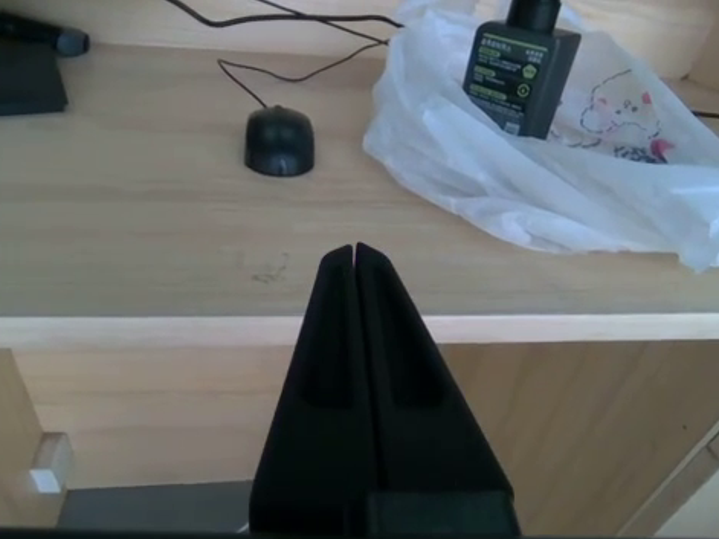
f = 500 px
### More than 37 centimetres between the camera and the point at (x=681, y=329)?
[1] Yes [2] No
2

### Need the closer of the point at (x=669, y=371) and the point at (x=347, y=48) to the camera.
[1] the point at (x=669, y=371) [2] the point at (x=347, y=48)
1

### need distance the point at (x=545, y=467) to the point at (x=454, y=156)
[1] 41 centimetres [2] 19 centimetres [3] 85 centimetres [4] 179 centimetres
1

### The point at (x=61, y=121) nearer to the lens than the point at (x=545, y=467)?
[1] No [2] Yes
2

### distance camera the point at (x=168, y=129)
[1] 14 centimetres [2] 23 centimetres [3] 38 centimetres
3

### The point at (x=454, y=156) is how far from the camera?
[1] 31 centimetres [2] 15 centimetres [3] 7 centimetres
1

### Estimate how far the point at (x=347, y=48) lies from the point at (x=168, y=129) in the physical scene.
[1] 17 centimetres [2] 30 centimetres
2

